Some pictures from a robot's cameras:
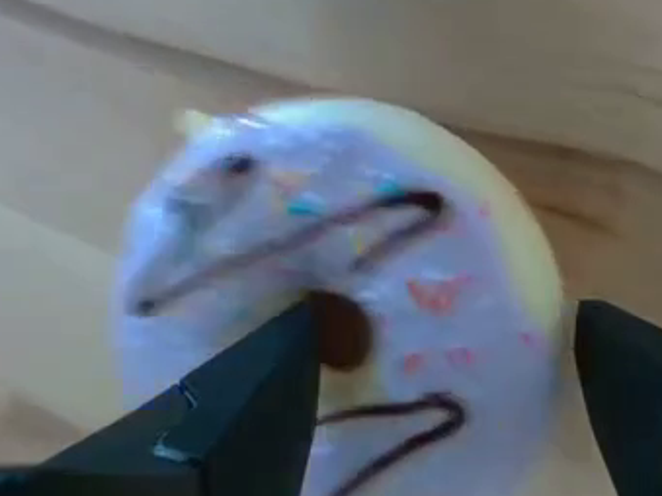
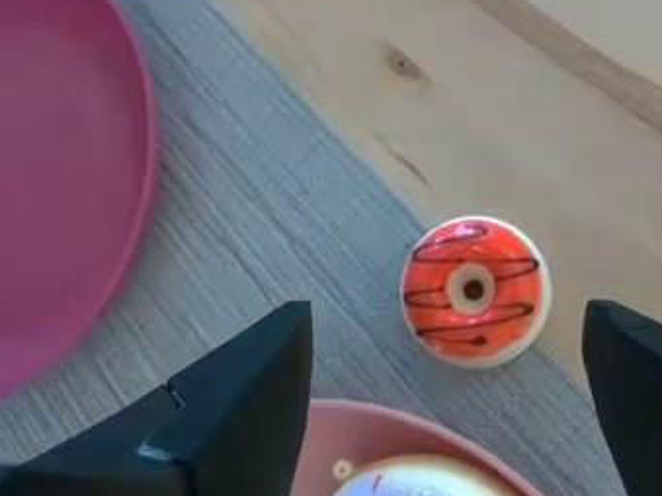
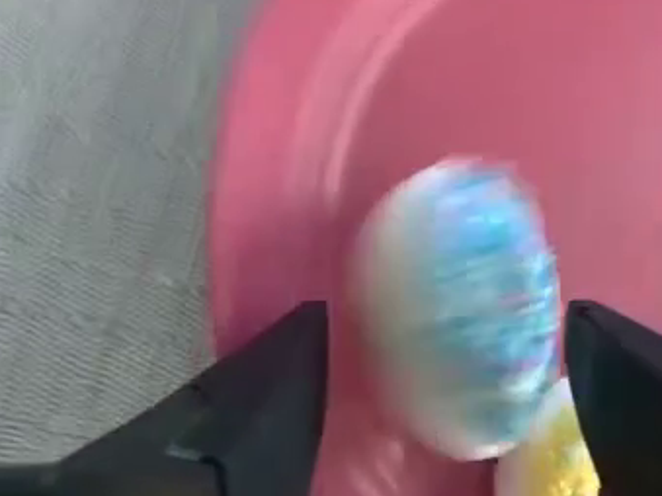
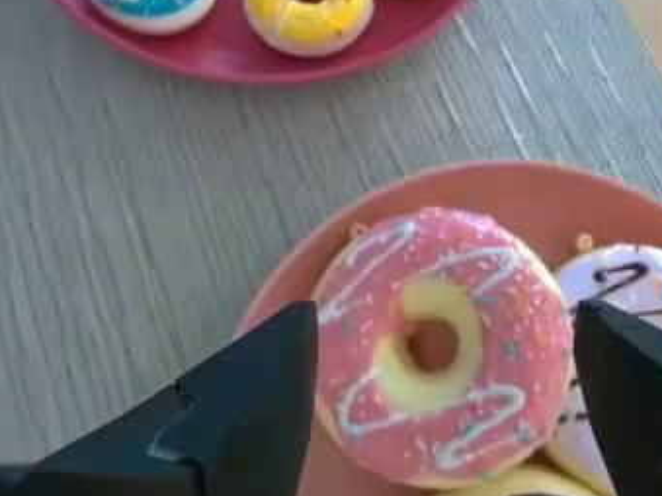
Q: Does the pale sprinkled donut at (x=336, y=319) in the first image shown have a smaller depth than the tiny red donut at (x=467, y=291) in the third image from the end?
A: Yes
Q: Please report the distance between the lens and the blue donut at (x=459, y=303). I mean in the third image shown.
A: About 4.0 in
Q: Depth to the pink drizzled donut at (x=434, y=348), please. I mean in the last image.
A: About 7.6 in
